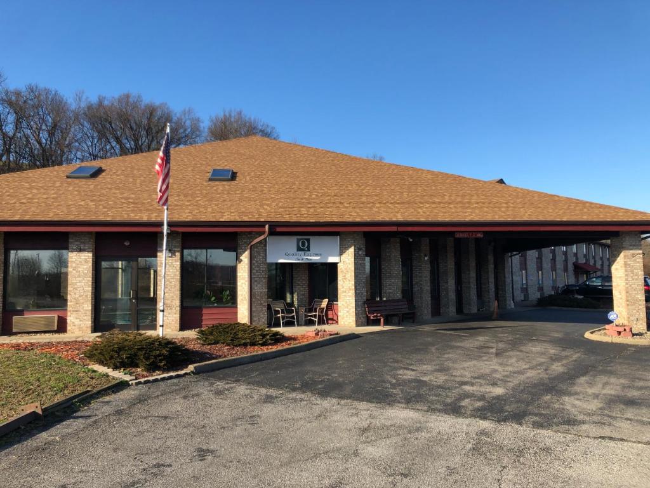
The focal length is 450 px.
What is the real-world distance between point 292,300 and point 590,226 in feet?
35.1

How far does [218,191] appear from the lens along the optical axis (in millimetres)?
16609

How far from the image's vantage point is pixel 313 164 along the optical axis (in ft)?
68.4

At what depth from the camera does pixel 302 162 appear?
2106 centimetres

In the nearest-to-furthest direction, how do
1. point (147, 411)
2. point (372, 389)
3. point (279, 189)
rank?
point (147, 411) < point (372, 389) < point (279, 189)

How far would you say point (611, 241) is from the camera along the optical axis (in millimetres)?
16031

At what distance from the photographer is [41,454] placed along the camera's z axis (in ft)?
17.2

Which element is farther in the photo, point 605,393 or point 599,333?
point 599,333

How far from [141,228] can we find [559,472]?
12.8 meters

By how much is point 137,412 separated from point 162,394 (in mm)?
920

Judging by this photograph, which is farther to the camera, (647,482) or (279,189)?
(279,189)

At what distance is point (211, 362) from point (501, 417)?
577cm

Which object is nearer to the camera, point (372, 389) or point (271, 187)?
point (372, 389)

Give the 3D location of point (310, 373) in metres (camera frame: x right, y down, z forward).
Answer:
(-0.29, 2.63, 9.09)

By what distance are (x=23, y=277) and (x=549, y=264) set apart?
128 ft

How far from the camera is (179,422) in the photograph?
6.25 metres

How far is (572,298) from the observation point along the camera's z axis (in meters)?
25.3

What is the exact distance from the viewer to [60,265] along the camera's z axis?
1467cm

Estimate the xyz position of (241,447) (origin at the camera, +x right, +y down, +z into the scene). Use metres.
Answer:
(-1.00, 2.45, 5.39)

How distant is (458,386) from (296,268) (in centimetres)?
958

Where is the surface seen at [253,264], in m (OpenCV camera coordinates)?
(-2.44, 0.70, 15.30)

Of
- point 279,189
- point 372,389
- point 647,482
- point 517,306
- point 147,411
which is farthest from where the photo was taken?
point 517,306

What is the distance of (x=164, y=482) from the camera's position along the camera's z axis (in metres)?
4.53
